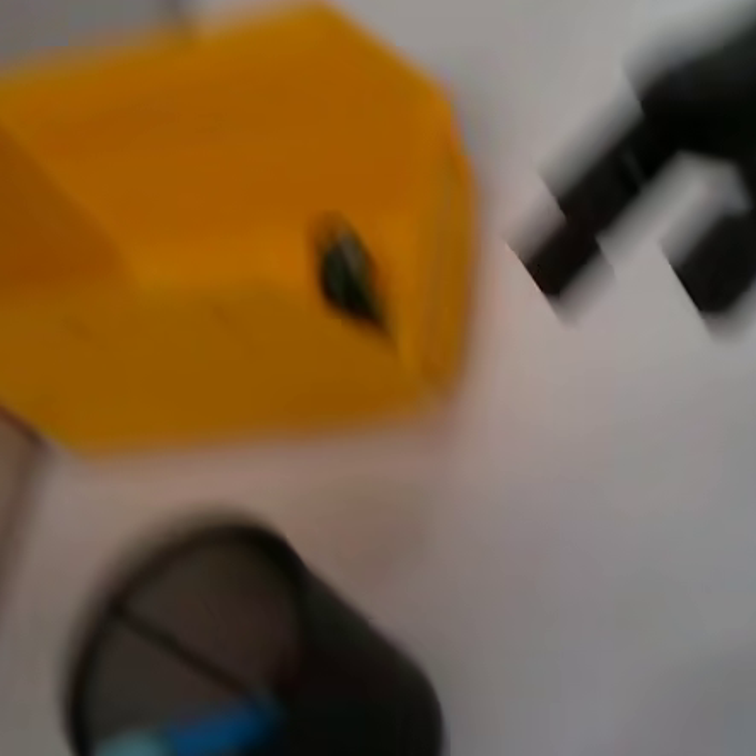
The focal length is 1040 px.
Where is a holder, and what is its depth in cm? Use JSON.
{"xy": [251, 656], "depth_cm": 37.1}
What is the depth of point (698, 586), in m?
0.37
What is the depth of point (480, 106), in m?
0.55
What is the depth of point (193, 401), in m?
0.44
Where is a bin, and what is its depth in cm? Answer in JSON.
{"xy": [183, 296], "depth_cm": 36.2}
